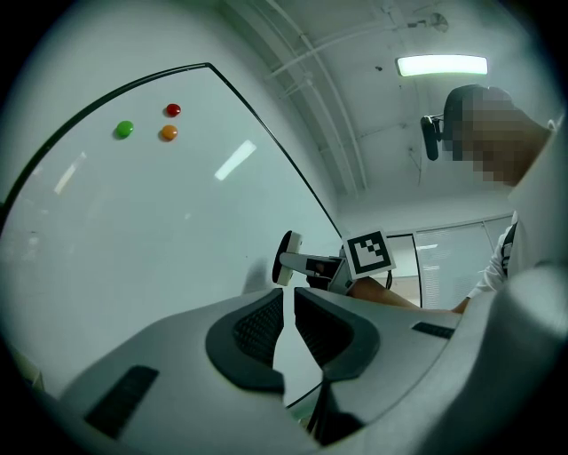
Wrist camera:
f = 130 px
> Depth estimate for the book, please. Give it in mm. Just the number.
book not found
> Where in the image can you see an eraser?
(289, 245)
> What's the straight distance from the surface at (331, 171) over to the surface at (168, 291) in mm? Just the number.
2780
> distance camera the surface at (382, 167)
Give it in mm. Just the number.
2087
